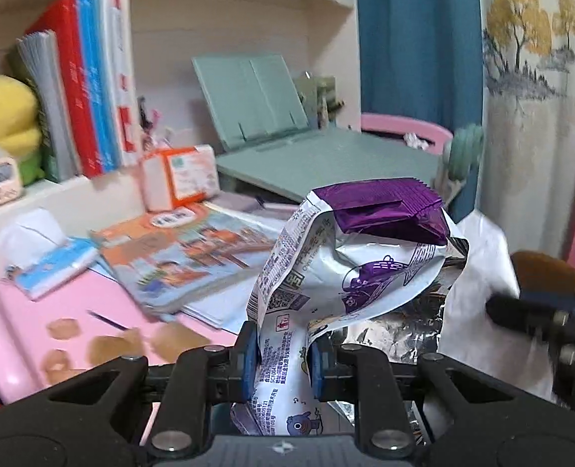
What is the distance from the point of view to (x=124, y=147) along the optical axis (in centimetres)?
52.9

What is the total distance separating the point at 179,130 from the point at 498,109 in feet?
2.842

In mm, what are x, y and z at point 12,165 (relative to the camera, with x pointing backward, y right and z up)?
(-417, -390, 99)

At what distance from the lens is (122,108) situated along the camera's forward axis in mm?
506

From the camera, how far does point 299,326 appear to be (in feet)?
0.409

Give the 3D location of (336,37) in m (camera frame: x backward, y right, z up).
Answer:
(-1.079, 0.162, 0.633)

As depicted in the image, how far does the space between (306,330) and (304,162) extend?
60.7 cm

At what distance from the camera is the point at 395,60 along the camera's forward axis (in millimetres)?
1013

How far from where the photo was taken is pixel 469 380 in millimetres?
77

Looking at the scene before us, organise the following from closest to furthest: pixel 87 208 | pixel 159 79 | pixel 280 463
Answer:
pixel 280 463 → pixel 87 208 → pixel 159 79

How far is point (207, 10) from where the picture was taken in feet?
2.624

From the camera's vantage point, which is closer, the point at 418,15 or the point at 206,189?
the point at 206,189

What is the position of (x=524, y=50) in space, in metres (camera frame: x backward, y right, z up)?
(-0.753, 0.630, 0.486)

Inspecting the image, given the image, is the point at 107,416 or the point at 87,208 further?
the point at 87,208

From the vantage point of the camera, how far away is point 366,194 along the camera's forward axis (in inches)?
4.96

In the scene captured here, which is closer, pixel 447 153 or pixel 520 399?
pixel 520 399

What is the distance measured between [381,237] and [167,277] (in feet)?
0.987

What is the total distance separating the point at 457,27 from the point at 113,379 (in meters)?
1.110

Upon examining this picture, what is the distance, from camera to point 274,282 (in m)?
0.124

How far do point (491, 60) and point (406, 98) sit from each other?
11.73 inches

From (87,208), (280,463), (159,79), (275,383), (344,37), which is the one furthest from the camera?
(344,37)

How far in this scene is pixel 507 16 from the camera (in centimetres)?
75.0

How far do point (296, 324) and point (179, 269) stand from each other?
0.289m
